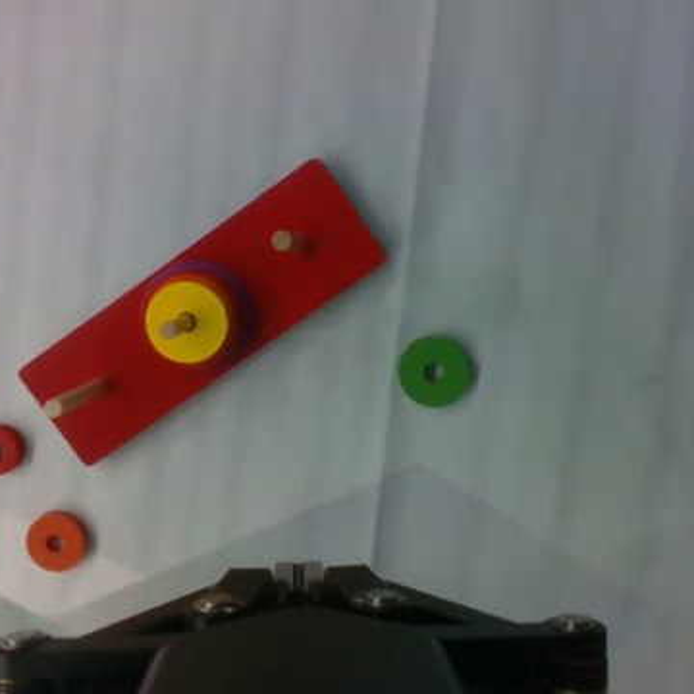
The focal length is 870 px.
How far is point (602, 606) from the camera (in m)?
0.425
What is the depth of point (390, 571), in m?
0.431
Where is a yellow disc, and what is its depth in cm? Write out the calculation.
Location: (186, 297)
Endpoints: (157, 291), (217, 351)
Size in pixels = sqrt((217 - 157)^2 + (351 - 291)^2) = 85 px
Actual size ≈ 3.7 cm
Depth = focal length * actual size / size in pixels = 870 * 3.7 / 85 = 37.9 cm
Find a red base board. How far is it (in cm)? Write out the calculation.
Location: (290, 280)
Endpoints: (54, 422), (351, 207)
Size in pixels = sqrt((351 - 54)^2 + (422 - 207)^2) = 367 px
Actual size ≈ 17.6 cm
Depth = focal length * actual size / size in pixels = 870 * 17.6 / 367 = 41.7 cm
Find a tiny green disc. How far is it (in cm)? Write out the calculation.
Location: (434, 365)
Endpoints: (400, 371), (471, 371)
Size in pixels = 471 - 400 = 71 px
Actual size ≈ 3.4 cm
Depth = focal length * actual size / size in pixels = 870 * 3.4 / 71 = 41.7 cm
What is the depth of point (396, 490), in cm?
42.5
